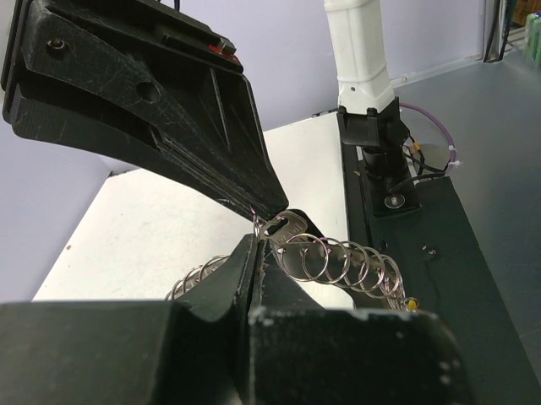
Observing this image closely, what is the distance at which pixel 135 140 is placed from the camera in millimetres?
154

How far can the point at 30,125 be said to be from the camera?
0.459 feet

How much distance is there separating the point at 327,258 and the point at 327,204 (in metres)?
0.429

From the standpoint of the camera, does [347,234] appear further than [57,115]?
Yes

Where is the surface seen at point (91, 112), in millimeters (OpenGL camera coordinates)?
(-78, 41, -145)

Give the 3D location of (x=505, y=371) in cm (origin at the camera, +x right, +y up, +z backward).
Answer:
(23.9, -16.8, -33.2)

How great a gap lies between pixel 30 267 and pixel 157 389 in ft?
2.954

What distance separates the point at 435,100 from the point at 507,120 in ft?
0.459

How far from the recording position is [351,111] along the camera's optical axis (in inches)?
18.63

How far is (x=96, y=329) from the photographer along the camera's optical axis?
0.032m

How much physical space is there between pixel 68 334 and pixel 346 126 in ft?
1.647

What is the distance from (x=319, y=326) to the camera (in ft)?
0.105

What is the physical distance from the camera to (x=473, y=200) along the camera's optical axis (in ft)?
1.561

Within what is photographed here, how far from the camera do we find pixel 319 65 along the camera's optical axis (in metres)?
0.747

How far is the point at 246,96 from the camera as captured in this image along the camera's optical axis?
178 mm

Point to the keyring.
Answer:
[355, 264]

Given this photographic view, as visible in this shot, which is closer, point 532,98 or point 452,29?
point 532,98

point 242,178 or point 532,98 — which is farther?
point 532,98

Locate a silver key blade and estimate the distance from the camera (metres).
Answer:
[289,229], 0.169 metres
